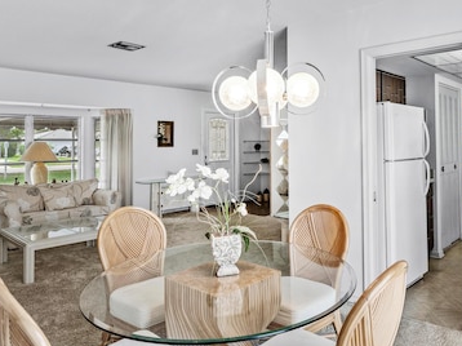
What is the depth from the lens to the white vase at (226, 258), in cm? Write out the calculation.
Edge pixels: (226, 234), (226, 277)
True size across the view: about 20.0 cm
Size in the image = 277 - 234 = 43 px
Focal length: about 410 px
Distance from the camera = focal length * true size / size in the image = 410 * 20.0 / 43 = 190.7 cm
